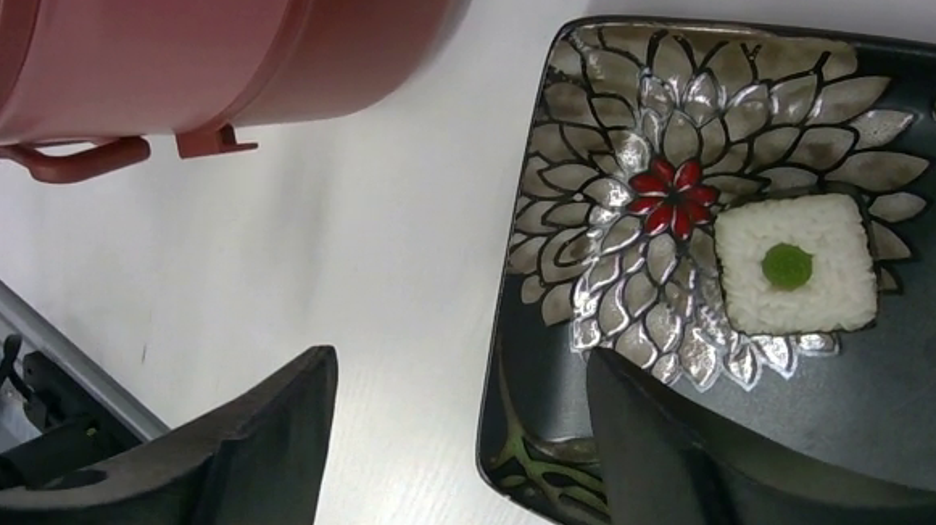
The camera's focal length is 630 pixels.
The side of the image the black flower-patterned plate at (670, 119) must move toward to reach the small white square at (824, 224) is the right.
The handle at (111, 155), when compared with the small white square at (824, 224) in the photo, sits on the left.
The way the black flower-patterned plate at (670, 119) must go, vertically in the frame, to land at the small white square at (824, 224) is down.
